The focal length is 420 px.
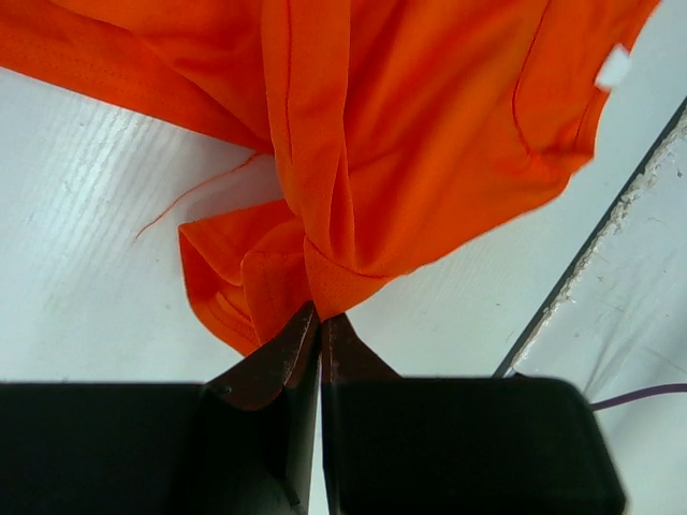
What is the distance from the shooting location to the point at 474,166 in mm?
276

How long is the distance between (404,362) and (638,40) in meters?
0.283

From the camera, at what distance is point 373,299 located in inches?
11.80

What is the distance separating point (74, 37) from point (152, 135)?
53 millimetres

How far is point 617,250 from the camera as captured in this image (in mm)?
354

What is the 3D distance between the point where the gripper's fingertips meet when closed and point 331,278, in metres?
0.012

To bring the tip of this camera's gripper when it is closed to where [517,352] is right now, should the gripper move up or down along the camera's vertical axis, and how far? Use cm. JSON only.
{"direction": "down", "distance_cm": 6.0}

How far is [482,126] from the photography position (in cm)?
26.6

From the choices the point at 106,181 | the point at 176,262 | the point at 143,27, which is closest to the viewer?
the point at 143,27

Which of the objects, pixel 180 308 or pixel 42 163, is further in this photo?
pixel 180 308

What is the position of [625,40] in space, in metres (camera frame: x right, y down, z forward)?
(0.192, -0.151, 0.279)

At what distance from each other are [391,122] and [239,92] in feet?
0.286

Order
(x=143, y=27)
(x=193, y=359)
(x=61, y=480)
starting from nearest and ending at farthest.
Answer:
(x=61, y=480)
(x=143, y=27)
(x=193, y=359)

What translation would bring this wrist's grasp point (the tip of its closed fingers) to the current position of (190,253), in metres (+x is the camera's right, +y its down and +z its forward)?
(-0.078, -0.023, 0.087)

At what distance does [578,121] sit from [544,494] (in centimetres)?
32.4

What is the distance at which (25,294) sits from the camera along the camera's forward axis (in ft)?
0.757

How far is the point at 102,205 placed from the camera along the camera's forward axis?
22.6 cm

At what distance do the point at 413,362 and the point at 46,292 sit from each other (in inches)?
9.91

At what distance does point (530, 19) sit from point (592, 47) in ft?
0.179

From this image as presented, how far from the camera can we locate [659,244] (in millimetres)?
366

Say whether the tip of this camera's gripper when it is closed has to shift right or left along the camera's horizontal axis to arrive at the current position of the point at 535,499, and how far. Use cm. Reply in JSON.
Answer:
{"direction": "right", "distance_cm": 2.0}

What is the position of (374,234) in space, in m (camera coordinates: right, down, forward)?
(0.021, -0.018, 0.253)

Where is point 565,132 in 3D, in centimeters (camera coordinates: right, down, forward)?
(15.9, -9.3, 29.2)

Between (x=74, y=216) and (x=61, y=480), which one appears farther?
(x=74, y=216)

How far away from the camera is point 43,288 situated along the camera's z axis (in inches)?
9.14

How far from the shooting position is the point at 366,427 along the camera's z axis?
0.033 metres

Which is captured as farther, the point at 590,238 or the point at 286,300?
the point at 590,238
